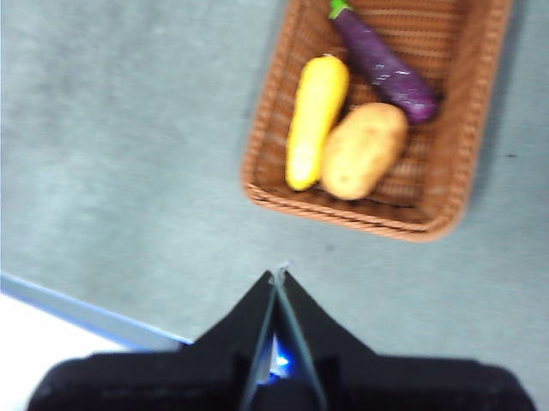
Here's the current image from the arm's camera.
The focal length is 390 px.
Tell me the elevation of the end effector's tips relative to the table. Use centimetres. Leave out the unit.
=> 25.3
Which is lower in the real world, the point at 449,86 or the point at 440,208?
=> point at 449,86
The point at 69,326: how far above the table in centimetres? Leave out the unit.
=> 0.0
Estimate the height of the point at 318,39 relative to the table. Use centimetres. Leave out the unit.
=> 2.3
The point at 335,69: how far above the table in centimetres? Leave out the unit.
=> 5.3
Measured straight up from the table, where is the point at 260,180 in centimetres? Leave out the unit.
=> 5.2
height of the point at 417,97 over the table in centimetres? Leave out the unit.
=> 5.3
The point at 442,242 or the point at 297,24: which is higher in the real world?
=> point at 297,24
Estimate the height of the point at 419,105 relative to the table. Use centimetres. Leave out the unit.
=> 5.0
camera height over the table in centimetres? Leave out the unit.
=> 38.4
